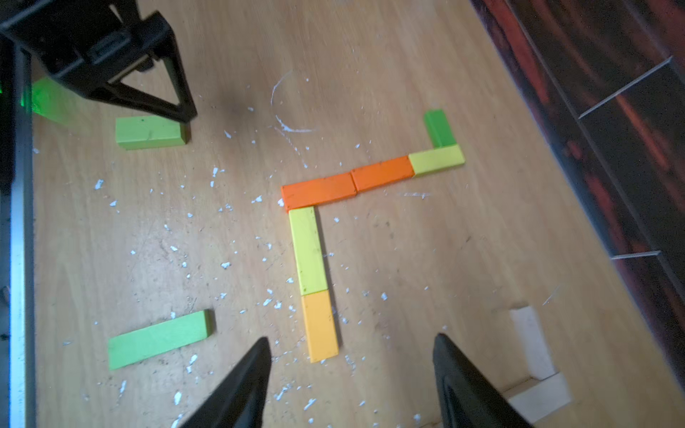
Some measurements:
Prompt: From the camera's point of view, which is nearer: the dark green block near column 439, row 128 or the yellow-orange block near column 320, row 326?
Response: yellow-orange block

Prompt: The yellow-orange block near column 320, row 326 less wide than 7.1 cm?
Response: yes

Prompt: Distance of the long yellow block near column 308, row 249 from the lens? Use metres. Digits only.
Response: 0.268

